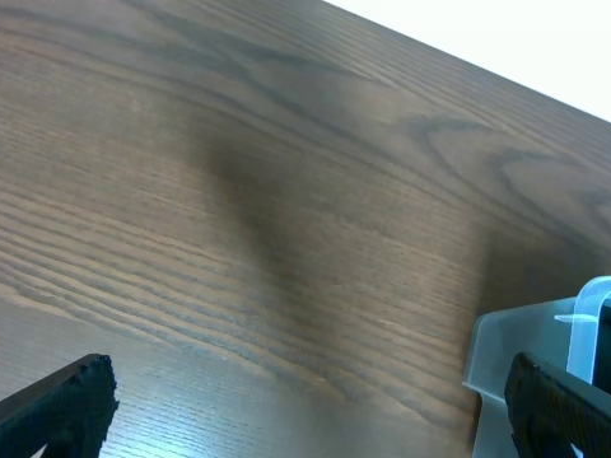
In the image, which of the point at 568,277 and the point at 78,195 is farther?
the point at 568,277

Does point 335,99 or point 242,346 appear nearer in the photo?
point 242,346

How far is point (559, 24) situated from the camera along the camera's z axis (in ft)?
1.204

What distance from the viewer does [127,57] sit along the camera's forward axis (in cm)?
35.9

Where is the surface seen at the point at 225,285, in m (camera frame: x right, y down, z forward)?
(-0.065, 0.046, 0.335)

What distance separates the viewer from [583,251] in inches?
16.27

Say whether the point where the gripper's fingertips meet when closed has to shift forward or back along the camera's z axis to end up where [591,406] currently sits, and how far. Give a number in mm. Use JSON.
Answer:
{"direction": "back", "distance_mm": 27}

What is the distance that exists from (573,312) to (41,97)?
0.419 metres

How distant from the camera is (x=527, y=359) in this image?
88mm

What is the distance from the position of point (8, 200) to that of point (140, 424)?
199 millimetres

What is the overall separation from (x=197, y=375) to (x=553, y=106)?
1.465 feet

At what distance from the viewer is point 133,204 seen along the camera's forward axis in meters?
0.333

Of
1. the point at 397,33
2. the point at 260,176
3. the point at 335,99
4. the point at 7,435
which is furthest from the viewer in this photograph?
the point at 397,33

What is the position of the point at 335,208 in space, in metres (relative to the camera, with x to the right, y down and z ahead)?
(0.026, -0.019, 0.369)

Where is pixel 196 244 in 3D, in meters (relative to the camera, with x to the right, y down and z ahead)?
(-0.089, 0.013, 0.337)

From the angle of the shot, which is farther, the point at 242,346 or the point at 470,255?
the point at 470,255

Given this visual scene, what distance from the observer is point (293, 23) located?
0.401 meters

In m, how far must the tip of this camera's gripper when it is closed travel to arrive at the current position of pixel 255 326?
0.245

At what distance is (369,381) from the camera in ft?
1.124

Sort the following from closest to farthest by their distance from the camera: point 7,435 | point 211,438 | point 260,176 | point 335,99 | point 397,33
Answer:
point 7,435
point 211,438
point 260,176
point 335,99
point 397,33

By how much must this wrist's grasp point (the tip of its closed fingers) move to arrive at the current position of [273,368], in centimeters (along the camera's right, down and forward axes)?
(-2.4, 7.7, 23.4)

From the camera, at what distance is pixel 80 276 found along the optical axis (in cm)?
31.4

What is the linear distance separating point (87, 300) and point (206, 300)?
0.089 m

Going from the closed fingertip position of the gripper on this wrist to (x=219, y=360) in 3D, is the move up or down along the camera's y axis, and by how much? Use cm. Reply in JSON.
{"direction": "down", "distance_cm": 6.9}

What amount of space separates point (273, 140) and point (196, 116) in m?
0.070

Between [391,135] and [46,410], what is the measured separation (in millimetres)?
370

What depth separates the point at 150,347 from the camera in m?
0.314
